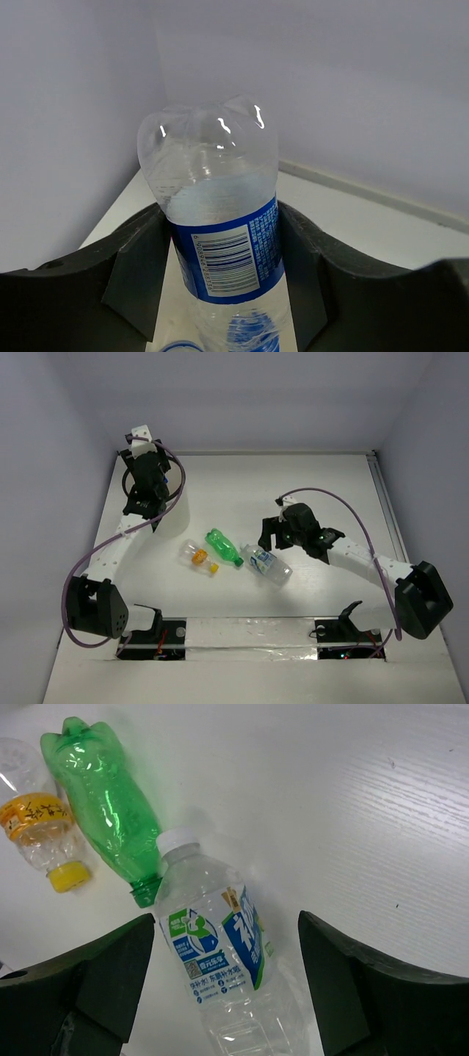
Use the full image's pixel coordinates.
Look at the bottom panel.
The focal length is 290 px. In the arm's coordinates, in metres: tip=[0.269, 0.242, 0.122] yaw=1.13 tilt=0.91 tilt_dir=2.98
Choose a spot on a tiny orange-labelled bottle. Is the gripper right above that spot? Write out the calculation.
Tiny orange-labelled bottle: at (40, 825)
Spot straight below the gripper: (257, 908)
Error right in the image ≈ -0.199 m
Error up in the image ≈ 0.072 m
Image right, in the arm's axes = (cos(yaw), sin(yaw)) = (cos(1.13), sin(1.13)) = (0.427, 0.904)
Image up, in the arm's axes = (-sin(yaw), cos(yaw)) = (-0.904, 0.427)
Move = error right * image right + error up * image up = -0.199 * (0.427, 0.904) + 0.072 * (-0.904, 0.427) = (-0.150, -0.149) m
Target = tip + move = (0.269, 0.242) + (-0.150, -0.149) = (0.119, 0.093) m
Length of the move = sqrt((-0.150)^2 + (-0.149)^2) = 0.211 m
Lined up (within 0.02 m)? 0.211 >= 0.02, so no
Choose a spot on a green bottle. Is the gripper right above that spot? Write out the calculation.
Green bottle: at (103, 799)
Spot straight below the gripper: (257, 908)
Error right in the image ≈ -0.121 m
Error up in the image ≈ 0.085 m
Image right, in the arm's axes = (cos(yaw), sin(yaw)) = (cos(1.13), sin(1.13)) = (0.427, 0.904)
Image up, in the arm's axes = (-sin(yaw), cos(yaw)) = (-0.904, 0.427)
Move = error right * image right + error up * image up = -0.121 * (0.427, 0.904) + 0.085 * (-0.904, 0.427) = (-0.129, -0.073) m
Target = tip + move = (0.269, 0.242) + (-0.129, -0.073) = (0.140, 0.169) m
Length of the move = sqrt((-0.129)^2 + (-0.073)^2) = 0.148 m
Lined up (within 0.02 m)? 0.148 >= 0.02, so no
